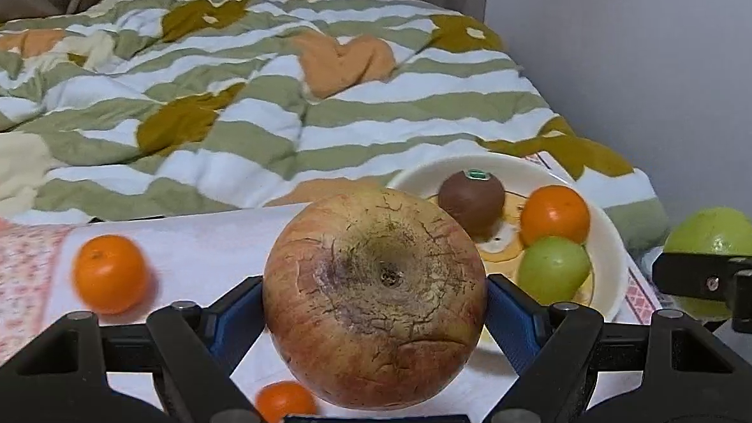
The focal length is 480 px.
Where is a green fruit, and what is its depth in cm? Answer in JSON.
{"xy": [554, 270], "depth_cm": 30.3}
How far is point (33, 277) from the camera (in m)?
0.30
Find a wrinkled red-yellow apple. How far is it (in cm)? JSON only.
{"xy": [373, 299], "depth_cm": 12.1}
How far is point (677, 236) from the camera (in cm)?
18.3
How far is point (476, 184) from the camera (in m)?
0.37
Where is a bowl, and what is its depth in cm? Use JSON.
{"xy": [610, 242], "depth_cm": 35.1}
